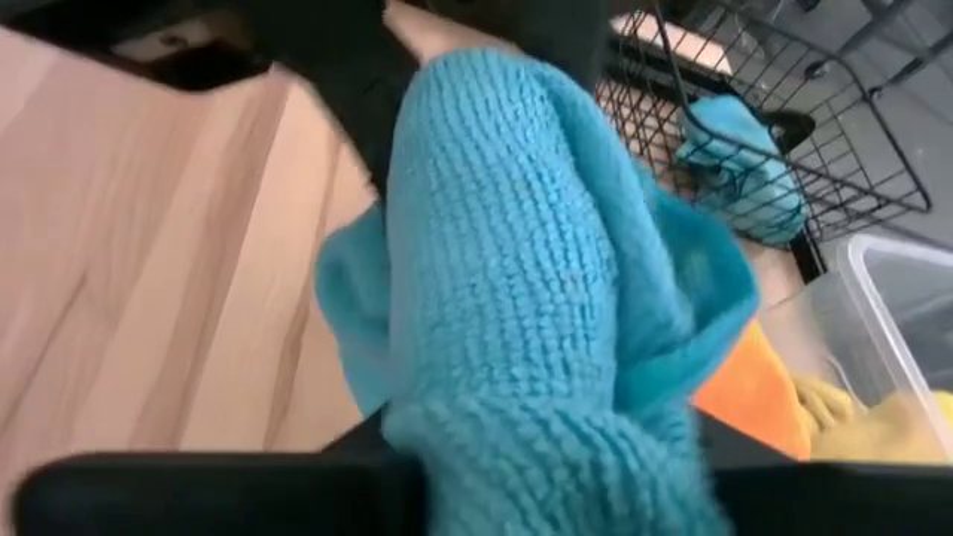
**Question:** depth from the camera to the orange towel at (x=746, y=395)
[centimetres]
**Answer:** Approx. 23.2 centimeters

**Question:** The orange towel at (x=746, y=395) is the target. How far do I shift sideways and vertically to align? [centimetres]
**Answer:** 11.9 centimeters to the right and 8.3 centimeters down

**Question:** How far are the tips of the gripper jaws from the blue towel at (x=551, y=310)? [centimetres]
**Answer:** Approx. 4.7 centimeters

